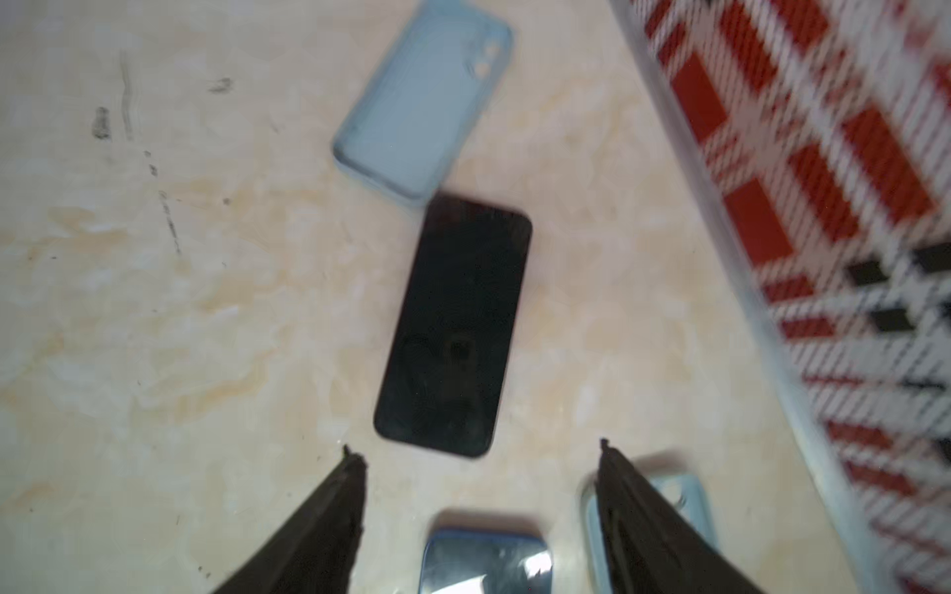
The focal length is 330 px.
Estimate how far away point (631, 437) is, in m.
0.21
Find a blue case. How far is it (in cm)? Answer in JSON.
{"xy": [411, 120], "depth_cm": 23.5}
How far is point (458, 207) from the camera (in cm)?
21.5
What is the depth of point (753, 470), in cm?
20.8
